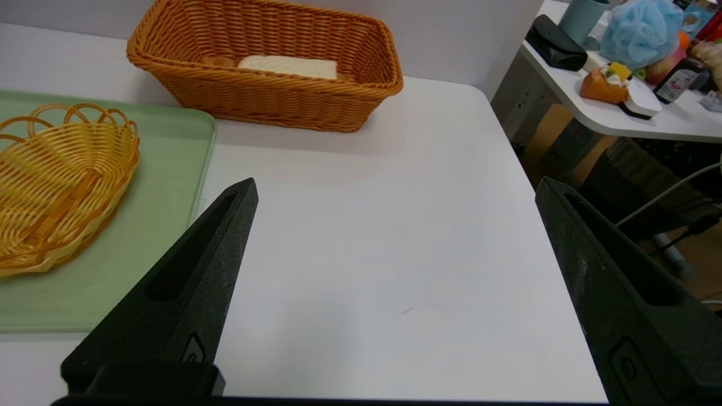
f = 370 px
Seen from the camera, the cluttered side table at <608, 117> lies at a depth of 65 centimeters.
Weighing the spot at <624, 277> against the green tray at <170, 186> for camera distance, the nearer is the spot at <624, 277>.
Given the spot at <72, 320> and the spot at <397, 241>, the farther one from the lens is the spot at <397, 241>.
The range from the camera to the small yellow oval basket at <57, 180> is 33 centimeters.
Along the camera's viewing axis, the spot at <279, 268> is 34 centimeters out.
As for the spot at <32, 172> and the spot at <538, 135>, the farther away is the spot at <538, 135>.
